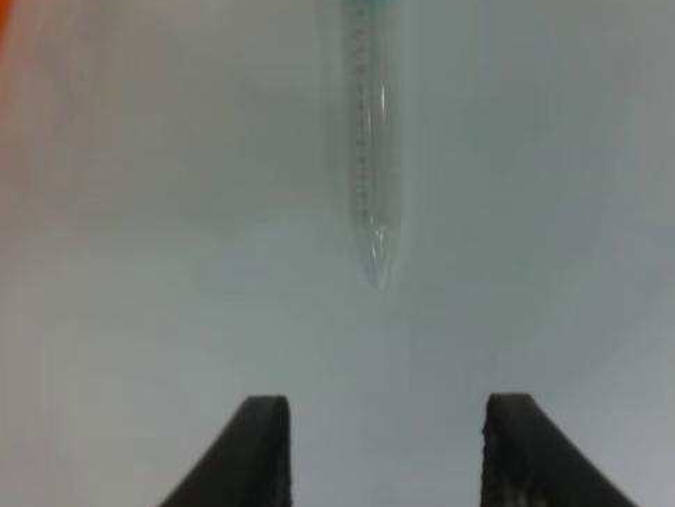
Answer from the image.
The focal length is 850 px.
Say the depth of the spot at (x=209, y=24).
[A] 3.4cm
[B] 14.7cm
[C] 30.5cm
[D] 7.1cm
C
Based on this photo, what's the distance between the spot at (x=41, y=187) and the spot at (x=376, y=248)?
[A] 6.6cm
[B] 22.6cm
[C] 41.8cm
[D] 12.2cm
D
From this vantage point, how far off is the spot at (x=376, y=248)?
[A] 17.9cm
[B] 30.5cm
B
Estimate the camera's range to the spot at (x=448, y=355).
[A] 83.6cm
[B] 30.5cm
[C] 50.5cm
B
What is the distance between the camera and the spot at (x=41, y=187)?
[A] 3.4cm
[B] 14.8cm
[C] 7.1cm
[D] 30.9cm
D
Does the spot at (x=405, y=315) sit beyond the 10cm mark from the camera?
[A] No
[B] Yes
B
